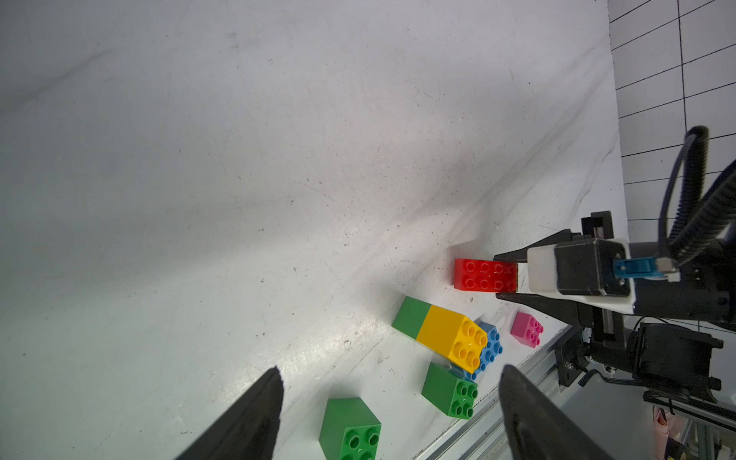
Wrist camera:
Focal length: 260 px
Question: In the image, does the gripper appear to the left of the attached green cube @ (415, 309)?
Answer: Yes

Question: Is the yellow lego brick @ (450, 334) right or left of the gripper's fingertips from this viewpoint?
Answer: Right

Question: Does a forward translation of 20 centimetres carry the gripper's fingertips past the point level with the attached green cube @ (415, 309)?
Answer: Yes

